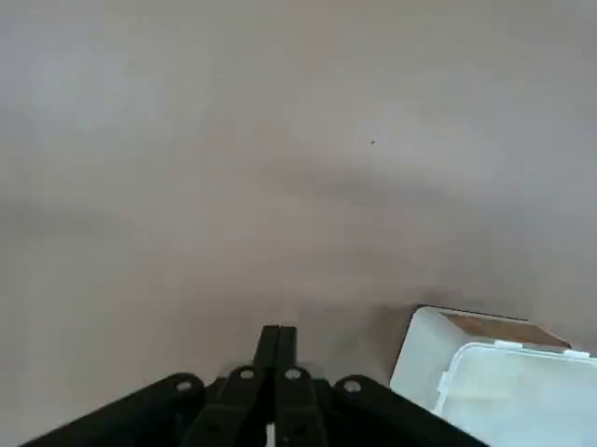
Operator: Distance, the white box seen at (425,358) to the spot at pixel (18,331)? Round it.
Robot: 18 inches.
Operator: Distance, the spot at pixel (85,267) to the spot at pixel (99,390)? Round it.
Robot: 6 inches.
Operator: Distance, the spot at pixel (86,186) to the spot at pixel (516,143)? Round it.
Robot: 19 inches.
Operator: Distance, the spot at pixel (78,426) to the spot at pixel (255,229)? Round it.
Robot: 13 inches.
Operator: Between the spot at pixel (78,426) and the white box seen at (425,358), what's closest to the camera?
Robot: The spot at pixel (78,426).
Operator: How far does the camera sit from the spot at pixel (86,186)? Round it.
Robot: 14 inches.
